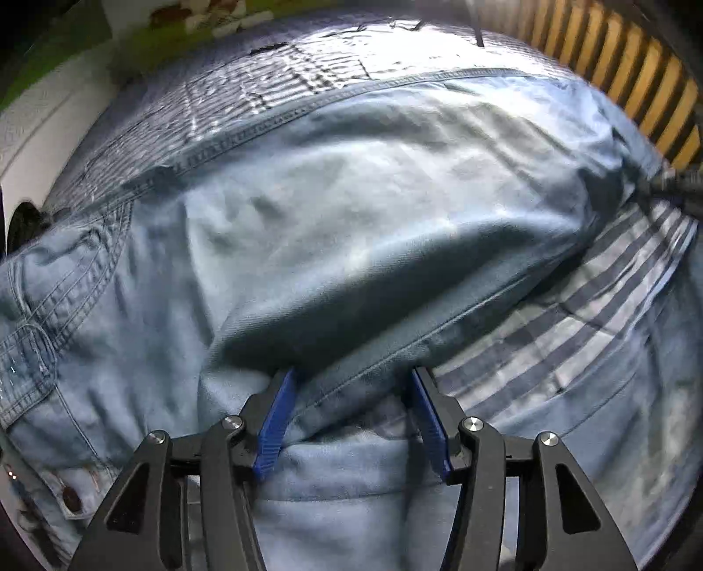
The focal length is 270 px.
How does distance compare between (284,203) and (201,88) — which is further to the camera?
(201,88)

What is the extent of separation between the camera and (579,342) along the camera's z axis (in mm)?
118

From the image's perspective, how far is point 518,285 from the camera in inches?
4.78

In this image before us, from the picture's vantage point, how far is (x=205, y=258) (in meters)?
0.156

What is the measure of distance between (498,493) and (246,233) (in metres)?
0.179

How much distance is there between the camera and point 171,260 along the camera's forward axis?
0.160 metres

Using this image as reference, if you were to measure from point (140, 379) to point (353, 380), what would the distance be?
14.5cm

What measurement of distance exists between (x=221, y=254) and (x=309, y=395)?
0.344ft

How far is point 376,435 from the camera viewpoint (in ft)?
0.382

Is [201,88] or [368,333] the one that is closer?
[368,333]

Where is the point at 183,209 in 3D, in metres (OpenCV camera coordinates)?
(-0.128, -0.068, 0.170)

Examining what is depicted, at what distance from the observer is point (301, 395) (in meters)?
0.118

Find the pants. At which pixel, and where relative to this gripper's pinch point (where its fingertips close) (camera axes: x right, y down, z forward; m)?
[351,210], offset (0.000, -0.085, 0.019)

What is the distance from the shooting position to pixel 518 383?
0.117m

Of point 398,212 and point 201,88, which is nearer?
point 398,212

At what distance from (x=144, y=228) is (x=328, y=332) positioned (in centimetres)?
18.8

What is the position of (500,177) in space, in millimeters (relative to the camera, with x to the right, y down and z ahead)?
(105, -85, 156)

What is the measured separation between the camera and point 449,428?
7.7cm
